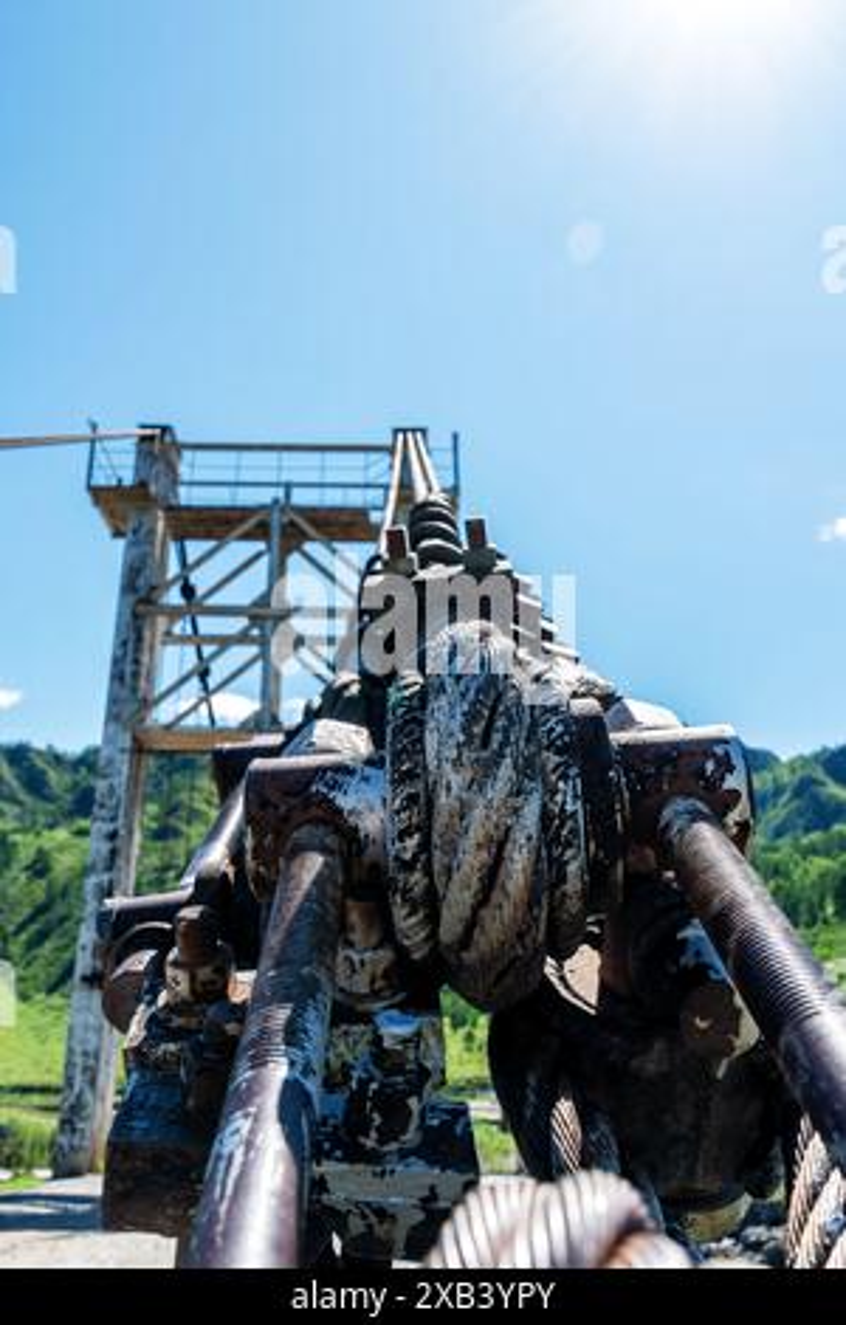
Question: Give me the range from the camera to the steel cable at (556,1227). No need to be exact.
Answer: Around 76 centimeters.

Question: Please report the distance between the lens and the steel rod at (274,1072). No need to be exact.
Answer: 83 centimeters, roughly.

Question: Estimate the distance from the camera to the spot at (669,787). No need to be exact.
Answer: Maybe 92 centimeters.

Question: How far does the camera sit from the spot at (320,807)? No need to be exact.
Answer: Around 91 centimeters.

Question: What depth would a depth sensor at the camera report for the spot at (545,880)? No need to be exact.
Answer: Roughly 90 centimeters from the viewpoint.

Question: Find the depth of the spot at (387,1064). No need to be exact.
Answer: About 94 centimeters.

